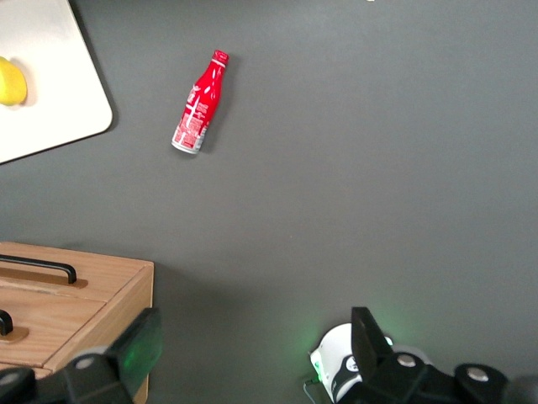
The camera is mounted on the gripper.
Moving the lemon horizontally to reach the bottle: right or left?
Answer: Right
Does the bottle stay within the width that fits between gripper fingers opened to 0.1 m? True or false?
Answer: True
